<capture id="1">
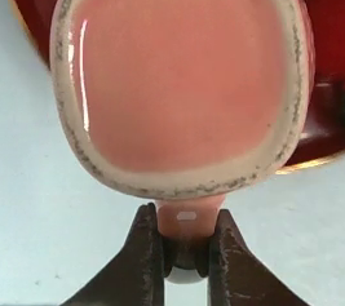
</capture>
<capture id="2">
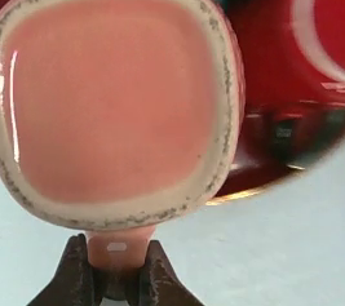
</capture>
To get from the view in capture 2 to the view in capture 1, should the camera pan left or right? Left
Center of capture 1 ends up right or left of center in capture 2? Left
